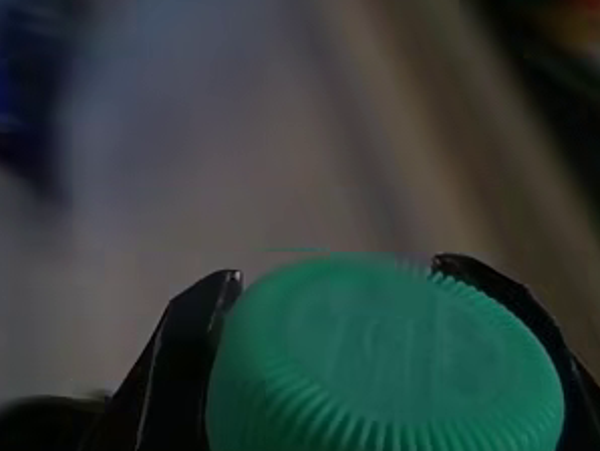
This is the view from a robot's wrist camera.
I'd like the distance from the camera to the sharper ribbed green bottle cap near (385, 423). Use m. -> 0.063 metres
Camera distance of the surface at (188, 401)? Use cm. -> 7.4 centimetres
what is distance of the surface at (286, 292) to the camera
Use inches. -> 2.9 inches
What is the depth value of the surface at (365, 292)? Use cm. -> 7.5 centimetres
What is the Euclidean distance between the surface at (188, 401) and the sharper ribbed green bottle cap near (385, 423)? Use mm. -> 20 millimetres
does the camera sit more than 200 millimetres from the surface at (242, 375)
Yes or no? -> No
